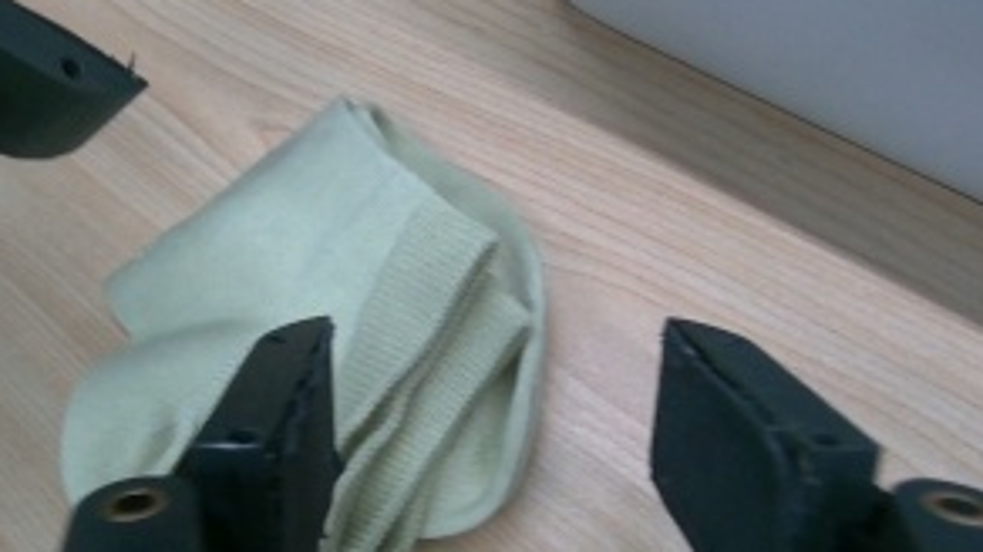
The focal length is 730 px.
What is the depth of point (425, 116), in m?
0.192
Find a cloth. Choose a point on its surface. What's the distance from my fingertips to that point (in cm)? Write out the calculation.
Where the fingertips would meet: at (491, 368), depth ≈ 11.2 cm
Cloth: at (358, 233), depth ≈ 15.2 cm
Ahead = object depth - fingertip depth = 15.2 - 11.2 = 4.0 cm
Right of the fingertips ≈ -2.4 cm
Down from the fingertips ≈ -2.6 cm
Distance = √(ahead² + right² + down²) = √(4.0² + (-2.4)² + (-2.6)²) = 5.3 cm
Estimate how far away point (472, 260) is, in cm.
14.3
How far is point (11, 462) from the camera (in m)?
0.177
